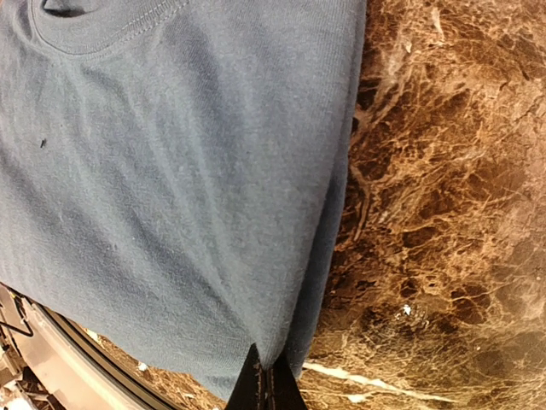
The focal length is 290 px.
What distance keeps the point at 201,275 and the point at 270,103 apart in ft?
0.240

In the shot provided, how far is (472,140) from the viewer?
7.3 cm

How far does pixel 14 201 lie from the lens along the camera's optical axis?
0.154 metres

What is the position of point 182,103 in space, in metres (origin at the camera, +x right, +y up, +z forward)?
(-0.032, 0.039, 0.104)

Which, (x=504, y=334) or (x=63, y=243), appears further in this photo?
(x=63, y=243)

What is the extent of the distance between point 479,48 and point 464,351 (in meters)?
0.109

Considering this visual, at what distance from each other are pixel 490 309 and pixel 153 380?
225 mm

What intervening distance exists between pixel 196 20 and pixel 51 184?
0.436 feet

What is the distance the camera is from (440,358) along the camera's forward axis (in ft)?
0.301

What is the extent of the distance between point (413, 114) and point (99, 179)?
0.457 ft

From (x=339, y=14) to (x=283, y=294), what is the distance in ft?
0.301

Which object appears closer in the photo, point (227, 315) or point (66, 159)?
point (227, 315)

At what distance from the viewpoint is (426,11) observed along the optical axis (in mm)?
67

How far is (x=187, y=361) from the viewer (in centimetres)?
12.5

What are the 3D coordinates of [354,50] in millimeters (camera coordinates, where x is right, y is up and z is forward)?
(27, 47, 78)

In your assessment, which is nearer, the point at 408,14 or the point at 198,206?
the point at 408,14

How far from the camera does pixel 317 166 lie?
0.291 ft

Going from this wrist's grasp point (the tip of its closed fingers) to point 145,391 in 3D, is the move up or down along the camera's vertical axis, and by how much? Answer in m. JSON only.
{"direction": "down", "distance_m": 0.110}

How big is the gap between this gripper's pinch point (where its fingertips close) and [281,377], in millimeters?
24

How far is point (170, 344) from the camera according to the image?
0.125m

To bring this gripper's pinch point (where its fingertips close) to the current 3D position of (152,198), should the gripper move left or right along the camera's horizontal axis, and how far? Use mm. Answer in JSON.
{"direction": "left", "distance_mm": 49}

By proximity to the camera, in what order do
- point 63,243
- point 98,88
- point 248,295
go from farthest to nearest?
point 63,243 > point 98,88 > point 248,295

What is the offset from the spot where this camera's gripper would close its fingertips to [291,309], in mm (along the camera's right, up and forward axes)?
(9, 16, 3)

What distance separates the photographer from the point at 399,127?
0.082 meters

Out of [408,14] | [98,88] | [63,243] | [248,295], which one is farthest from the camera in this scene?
[63,243]

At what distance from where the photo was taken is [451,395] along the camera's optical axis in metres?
0.092

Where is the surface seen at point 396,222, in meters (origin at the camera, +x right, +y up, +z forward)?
(0.043, -0.006, 0.090)
